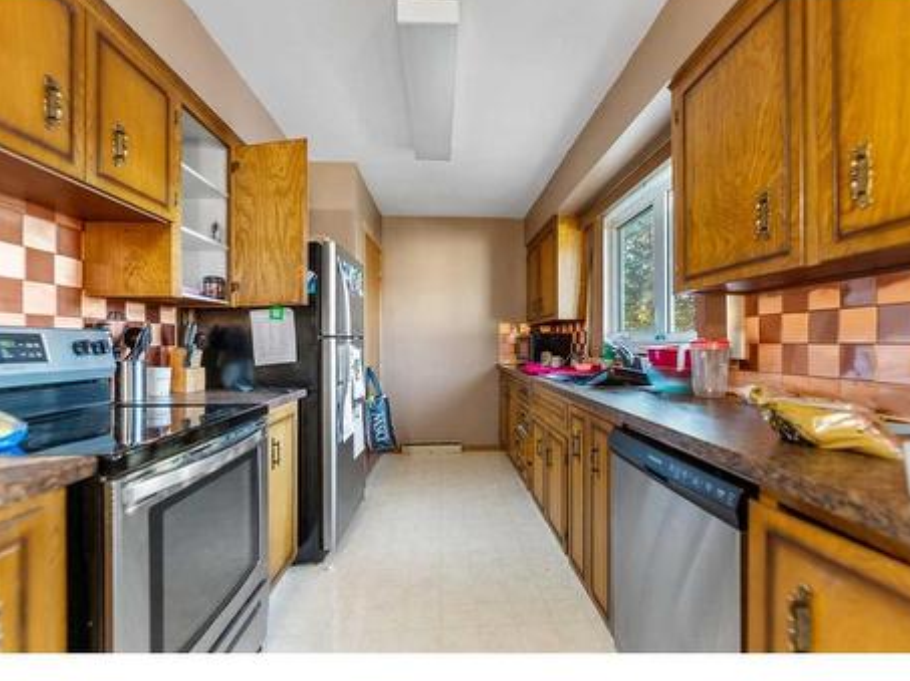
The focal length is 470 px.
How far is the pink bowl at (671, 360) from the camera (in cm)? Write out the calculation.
Opposite edges: (647, 357), (691, 357)
True size ~ 18.4 cm
Size in pixels = 691 - 647 = 44 px
Distance = focal length * true size / size in pixels = 470 * 18.4 / 44 = 196.5 cm
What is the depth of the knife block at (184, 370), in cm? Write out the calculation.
Opposite edges: (182, 347), (182, 394)
True size ~ 20.7 cm
Size in pixels = 394 - 347 = 47 px
Distance = focal length * true size / size in pixels = 470 * 20.7 / 47 = 207.0 cm
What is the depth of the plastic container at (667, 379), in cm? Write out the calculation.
Opposite edges: (646, 374), (689, 390)
True size ~ 18.6 cm
Size in pixels = sqrt((689 - 646)**2 + (390 - 374)**2) = 46 px
Distance = focal length * true size / size in pixels = 470 * 18.6 / 46 = 190.0 cm
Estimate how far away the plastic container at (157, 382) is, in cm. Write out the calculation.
Opposite edges: (158, 366), (158, 398)
True size ~ 12.5 cm
Size in pixels = 398 - 366 = 32 px
Distance = focal length * true size / size in pixels = 470 * 12.5 / 32 = 183.6 cm
